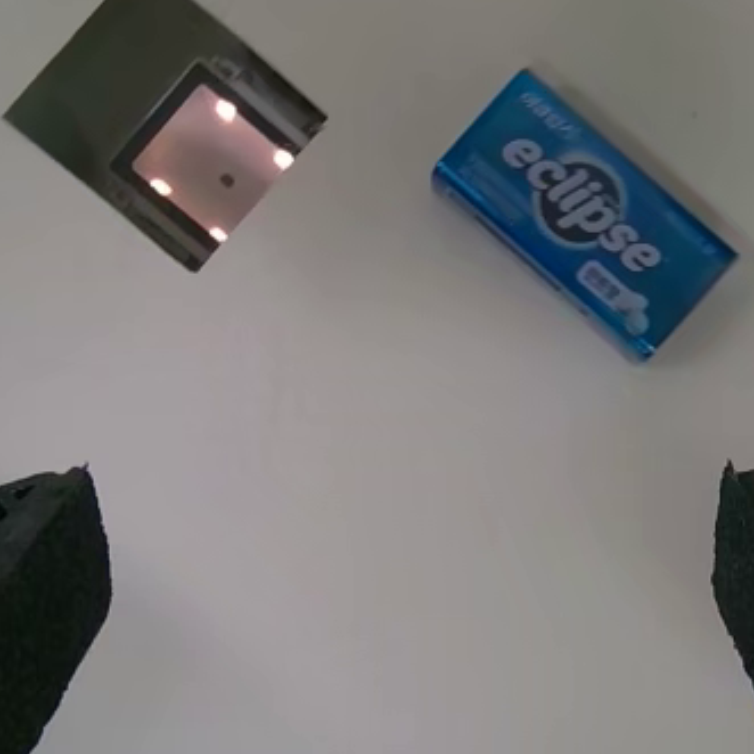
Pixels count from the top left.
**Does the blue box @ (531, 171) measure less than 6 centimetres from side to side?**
yes

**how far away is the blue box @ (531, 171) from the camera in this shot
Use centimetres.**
~23.7 centimetres

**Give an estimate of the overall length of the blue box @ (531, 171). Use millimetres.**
~75 millimetres

